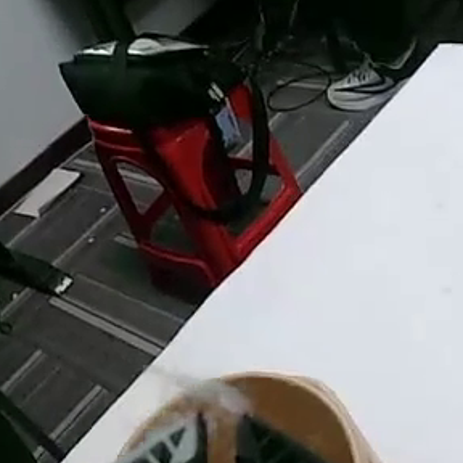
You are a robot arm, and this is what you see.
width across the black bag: 0.25 m
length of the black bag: 0.42 m
